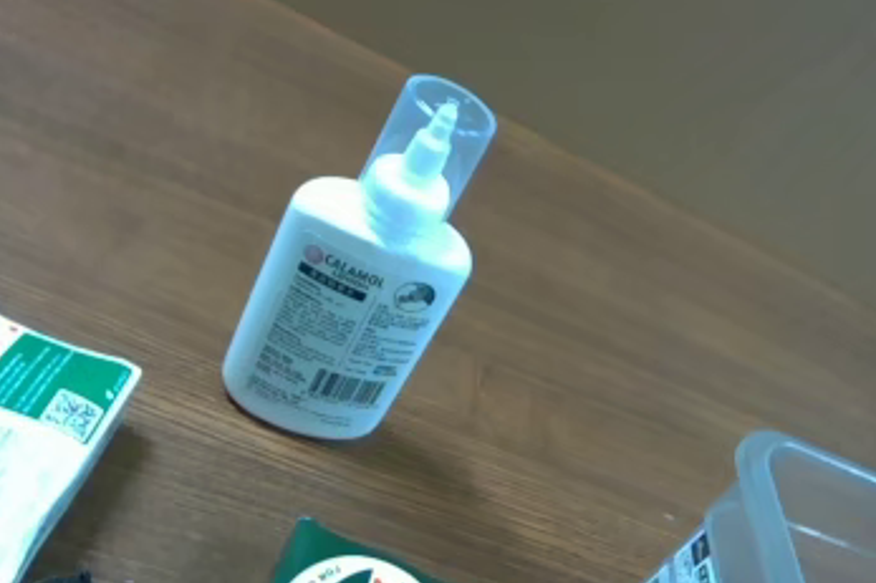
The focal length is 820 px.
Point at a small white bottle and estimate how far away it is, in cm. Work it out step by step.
Position in the image: (364, 271)
Opposite edges: (286, 215), (453, 299)
Size in the image = √((453 - 286)² + (299 - 215)²) = 187 px
Real size ≈ 6.0 cm
Depth = focal length · real size / size in the image = 820 · 6.0 / 187 = 26.3 cm
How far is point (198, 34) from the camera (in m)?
0.49
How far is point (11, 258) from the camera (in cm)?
30.2
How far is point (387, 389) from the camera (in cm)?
29.9
